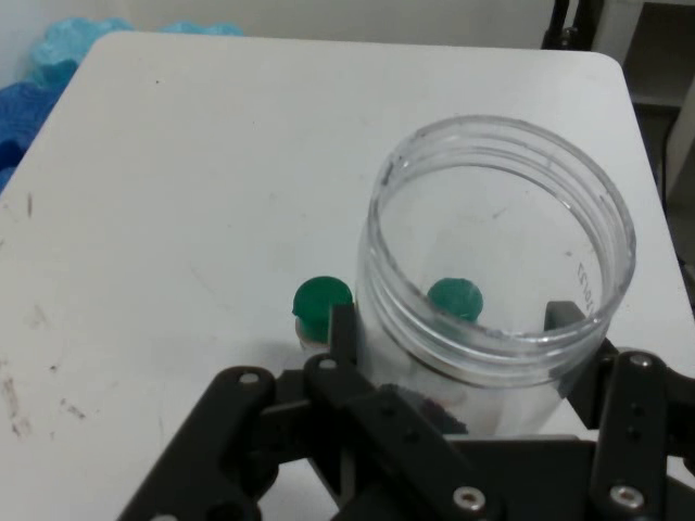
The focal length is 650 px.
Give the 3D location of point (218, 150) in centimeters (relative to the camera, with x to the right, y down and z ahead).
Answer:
(-12.6, -10.6, 63.8)

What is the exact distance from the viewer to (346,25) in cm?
102.9

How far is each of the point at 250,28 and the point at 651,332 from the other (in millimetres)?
782

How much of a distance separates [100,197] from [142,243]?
7.5 centimetres

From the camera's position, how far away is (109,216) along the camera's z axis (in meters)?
0.586

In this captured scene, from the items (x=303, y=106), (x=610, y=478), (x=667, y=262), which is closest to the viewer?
(x=610, y=478)

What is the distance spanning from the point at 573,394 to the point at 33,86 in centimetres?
82.0

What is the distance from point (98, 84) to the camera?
71.2cm

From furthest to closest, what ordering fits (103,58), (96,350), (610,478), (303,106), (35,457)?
1. (103,58)
2. (303,106)
3. (96,350)
4. (35,457)
5. (610,478)

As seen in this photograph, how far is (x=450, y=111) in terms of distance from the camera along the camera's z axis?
66.6 centimetres

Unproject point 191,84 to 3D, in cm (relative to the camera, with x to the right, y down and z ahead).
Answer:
(-16.8, -18.8, 70.6)

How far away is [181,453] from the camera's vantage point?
0.114m

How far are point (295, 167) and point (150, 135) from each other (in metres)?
0.155

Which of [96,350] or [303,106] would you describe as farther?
[303,106]

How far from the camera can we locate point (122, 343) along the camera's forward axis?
0.500 m

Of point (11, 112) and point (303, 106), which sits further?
point (11, 112)

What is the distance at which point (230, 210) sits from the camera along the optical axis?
1.924 ft

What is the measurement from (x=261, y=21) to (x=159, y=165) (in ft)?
1.609

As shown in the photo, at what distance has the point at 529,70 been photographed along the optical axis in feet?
2.311

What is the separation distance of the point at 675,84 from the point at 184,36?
0.888 m

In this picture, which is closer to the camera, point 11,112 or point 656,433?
point 656,433

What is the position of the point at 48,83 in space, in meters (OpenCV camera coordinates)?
(-0.381, -0.225, 0.842)

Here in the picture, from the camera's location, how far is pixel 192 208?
589 mm
